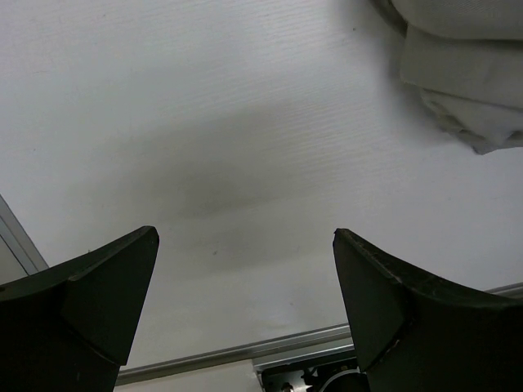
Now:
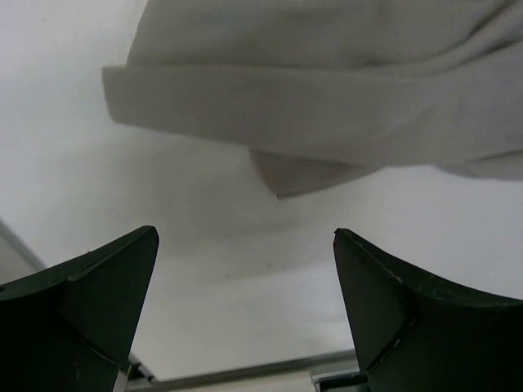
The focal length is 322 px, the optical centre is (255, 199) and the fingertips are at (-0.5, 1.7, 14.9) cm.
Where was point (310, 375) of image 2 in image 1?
[252, 364]
